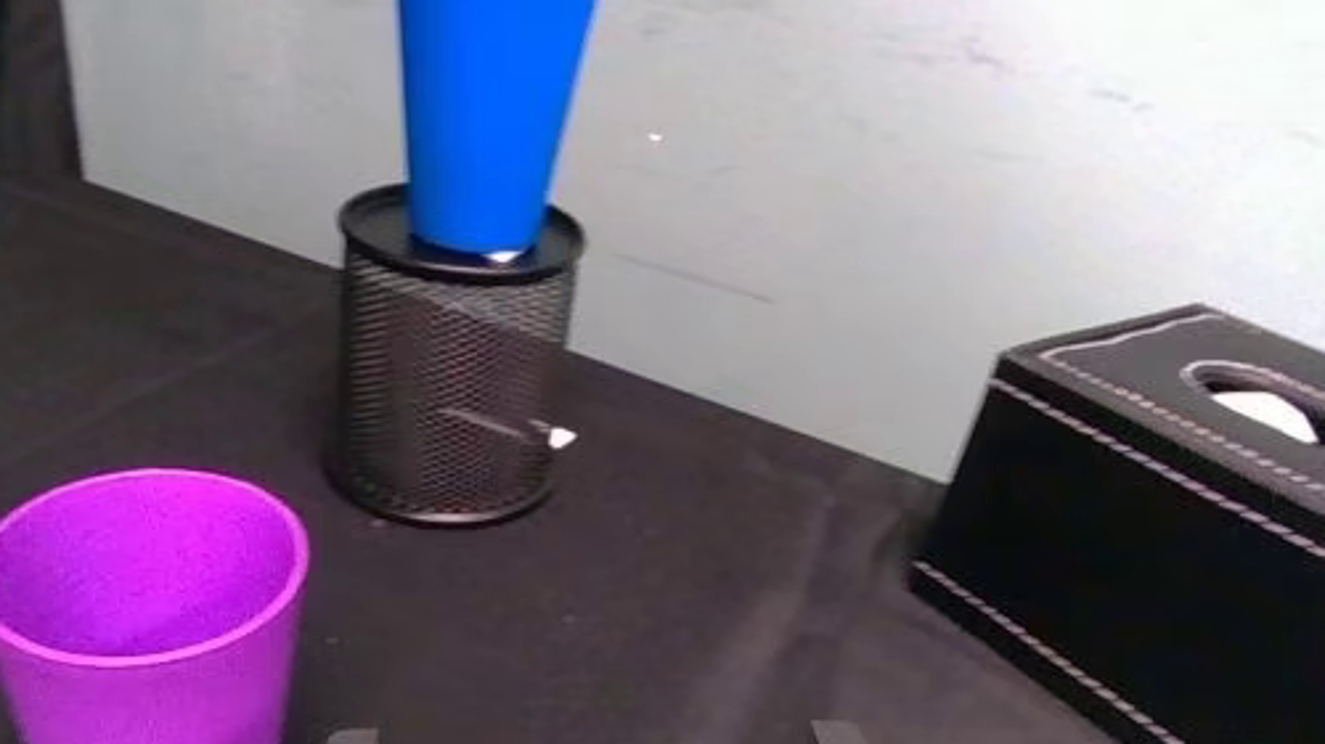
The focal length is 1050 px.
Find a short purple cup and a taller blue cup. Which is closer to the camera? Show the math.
Short purple cup: pixel (144, 676), depth ≈ 17.9 cm
Taller blue cup: pixel (496, 104), depth ≈ 31.0 cm
Compare the depths: 17.9 < 31.0
Closer: short purple cup
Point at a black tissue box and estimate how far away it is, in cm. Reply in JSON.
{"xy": [1183, 557], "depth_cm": 29.0}
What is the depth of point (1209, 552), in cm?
28.4
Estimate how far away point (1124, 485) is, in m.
0.299
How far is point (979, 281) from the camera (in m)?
0.657
